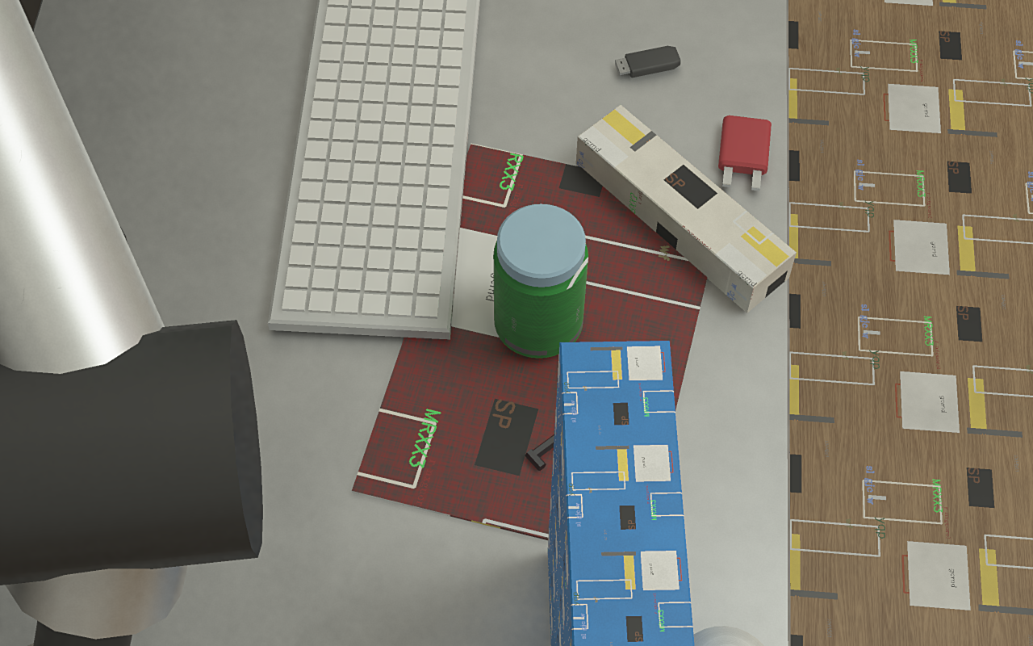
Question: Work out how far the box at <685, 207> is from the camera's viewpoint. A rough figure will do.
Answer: About 1.19 m.

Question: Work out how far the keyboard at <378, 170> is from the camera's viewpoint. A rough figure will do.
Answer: About 1.22 m.

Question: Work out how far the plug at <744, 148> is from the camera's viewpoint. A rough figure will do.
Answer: About 1.25 m.

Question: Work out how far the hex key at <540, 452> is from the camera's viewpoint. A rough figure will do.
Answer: About 1.12 m.

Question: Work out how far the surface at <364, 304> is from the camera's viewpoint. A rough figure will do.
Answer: About 1.16 m.

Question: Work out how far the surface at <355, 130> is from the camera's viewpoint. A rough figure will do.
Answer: About 1.25 m.

